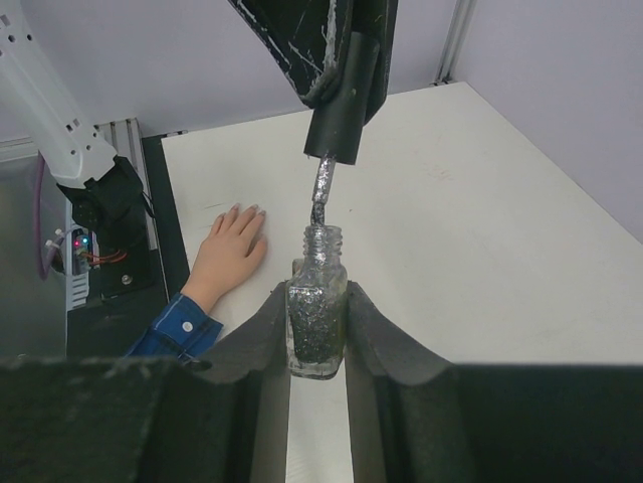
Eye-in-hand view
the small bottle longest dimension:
46 mm
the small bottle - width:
18 mm
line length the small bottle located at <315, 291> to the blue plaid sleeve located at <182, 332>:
383 mm
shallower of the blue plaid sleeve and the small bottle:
the small bottle
